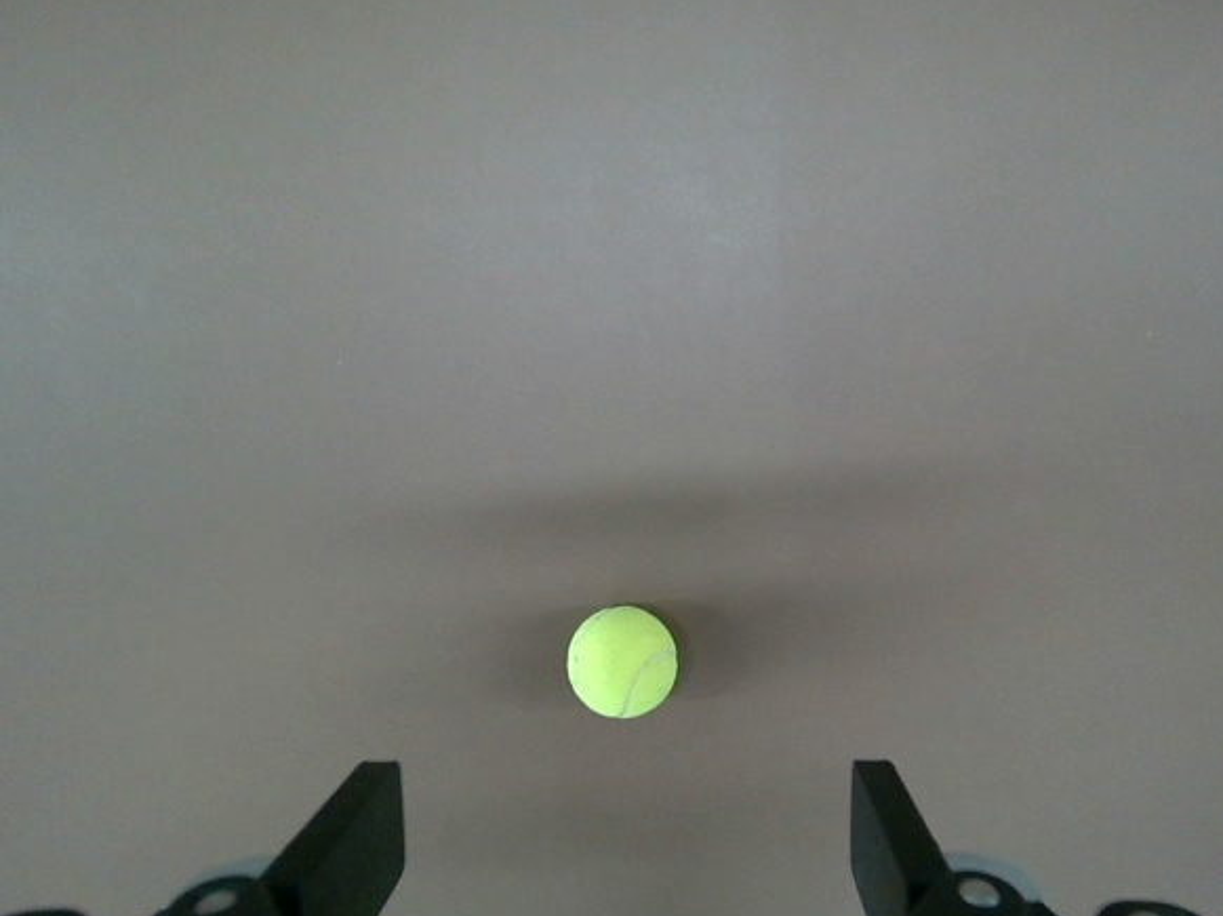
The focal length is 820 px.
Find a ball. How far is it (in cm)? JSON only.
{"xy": [624, 662], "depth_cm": 46.8}
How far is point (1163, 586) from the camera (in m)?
0.511
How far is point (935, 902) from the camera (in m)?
0.107
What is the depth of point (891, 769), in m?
0.145
